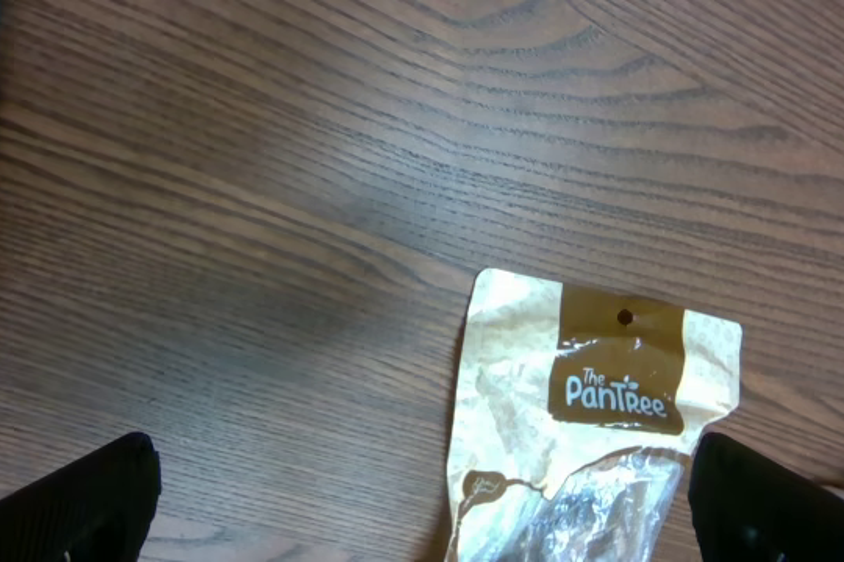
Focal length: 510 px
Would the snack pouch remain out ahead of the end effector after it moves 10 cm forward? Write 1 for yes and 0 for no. 1
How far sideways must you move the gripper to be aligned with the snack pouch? Right: 9.4 cm
